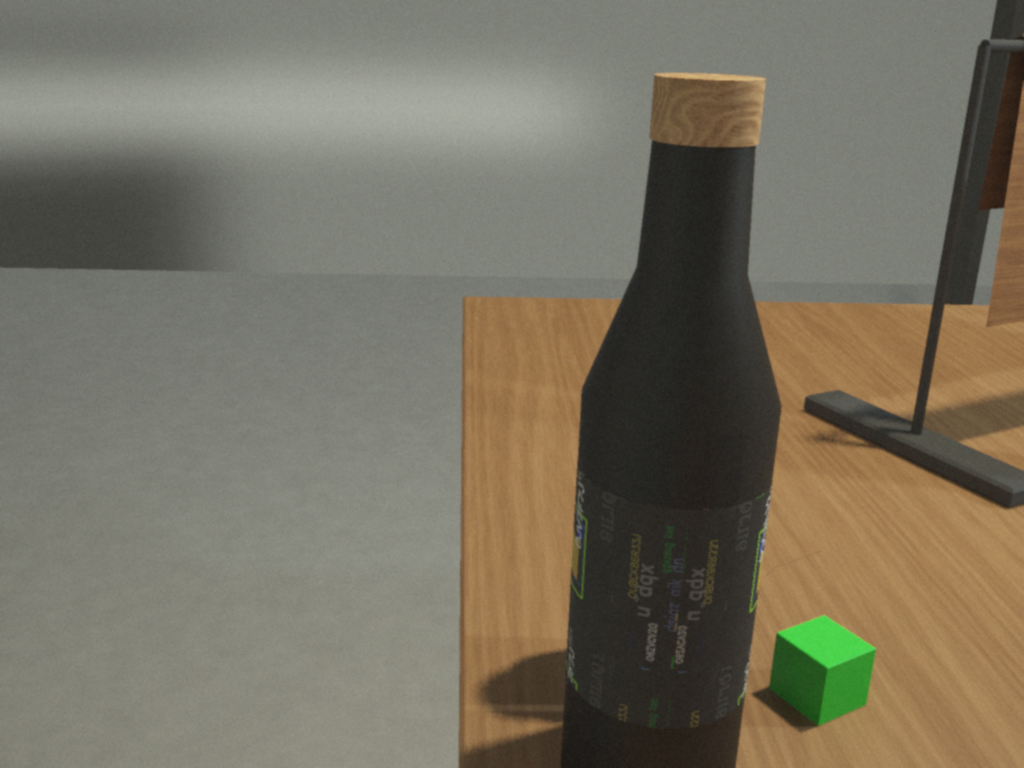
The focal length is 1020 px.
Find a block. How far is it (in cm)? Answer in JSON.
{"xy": [821, 669], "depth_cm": 37.4}
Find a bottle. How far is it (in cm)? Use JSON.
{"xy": [675, 457], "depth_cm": 28.4}
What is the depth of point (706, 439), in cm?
28.2
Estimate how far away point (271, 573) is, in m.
2.24
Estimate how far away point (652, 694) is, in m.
0.31
